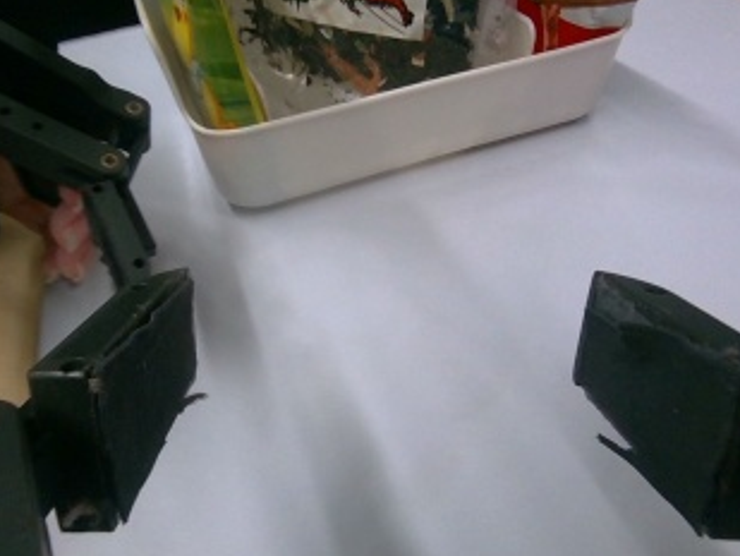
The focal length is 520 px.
[request] For this image, determine the depth of the spot at pixel (391, 538). (Unit: m) Tell me briefly.
[reply] I'd estimate 0.151 m.
[request] What's the distance from my viewpoint to the spot at pixel (164, 140)? (Unit: m) Tell me briefly.
[reply] 0.310 m from the camera.
[request] depth of the spot at pixel (638, 327)
(Unit: m) Tell me briefly.
[reply] About 0.084 m.
[request] Am I right that the spot at pixel (429, 192) is closer to the camera than the spot at pixel (113, 401), or not? Write 1 for yes and 0 for no.
[reply] 0
[request] What is the distance between the camera and the spot at pixel (530, 262)? (Unit: m) Tell me briefly.
[reply] 0.225 m.
[request] I'm wondering how far the spot at pixel (429, 192) is from the spot at pixel (470, 152). (Unit: m) Tell me briefly.
[reply] Best guess: 0.039 m.
[request] Would the spot at pixel (470, 152) be more than 0.4 m from the camera in this shot? Write 1 for yes and 0 for no.
[reply] 0
